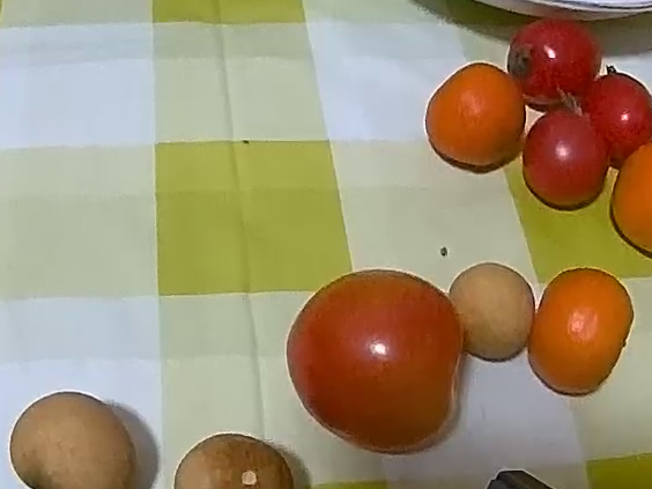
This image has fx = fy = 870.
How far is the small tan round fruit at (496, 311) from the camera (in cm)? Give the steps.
Actual size ≈ 2.6 cm
Edge pixels: (481, 263), (511, 358)
Size in the image = √((511 - 481)² + (358 - 263)²) = 100 px
Distance = focal length × actual size / size in the image = 870 × 2.6 / 100 = 22.6 cm
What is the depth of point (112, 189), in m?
0.256
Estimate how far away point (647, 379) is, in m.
0.223
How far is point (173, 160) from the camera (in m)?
0.262
